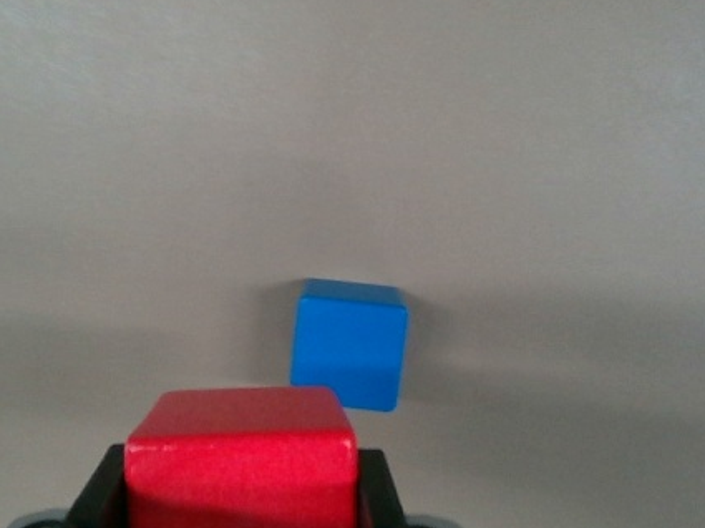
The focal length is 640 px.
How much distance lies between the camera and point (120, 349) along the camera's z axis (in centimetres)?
33.6

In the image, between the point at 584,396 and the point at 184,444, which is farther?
the point at 584,396

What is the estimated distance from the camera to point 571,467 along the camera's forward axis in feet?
1.14

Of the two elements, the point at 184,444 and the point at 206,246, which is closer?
the point at 184,444

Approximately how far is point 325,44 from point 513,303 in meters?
0.16

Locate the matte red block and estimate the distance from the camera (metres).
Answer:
(239, 515), 0.143 metres

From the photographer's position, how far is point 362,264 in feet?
1.08

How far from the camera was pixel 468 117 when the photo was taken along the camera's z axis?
317 millimetres

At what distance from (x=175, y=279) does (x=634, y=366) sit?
23.9 centimetres

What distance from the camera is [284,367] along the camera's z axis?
1.108 feet

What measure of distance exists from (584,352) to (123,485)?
261 millimetres

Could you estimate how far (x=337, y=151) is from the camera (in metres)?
0.32

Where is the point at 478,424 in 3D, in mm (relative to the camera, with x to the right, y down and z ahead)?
(65, 83, 343)

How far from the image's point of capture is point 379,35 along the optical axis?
1.020ft

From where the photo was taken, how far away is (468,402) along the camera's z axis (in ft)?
1.12

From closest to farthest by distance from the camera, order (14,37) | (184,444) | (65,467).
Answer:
(184,444) → (14,37) → (65,467)

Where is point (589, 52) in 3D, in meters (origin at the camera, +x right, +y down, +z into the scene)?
(0.112, -0.101, 0.313)

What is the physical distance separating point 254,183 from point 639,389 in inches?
8.72
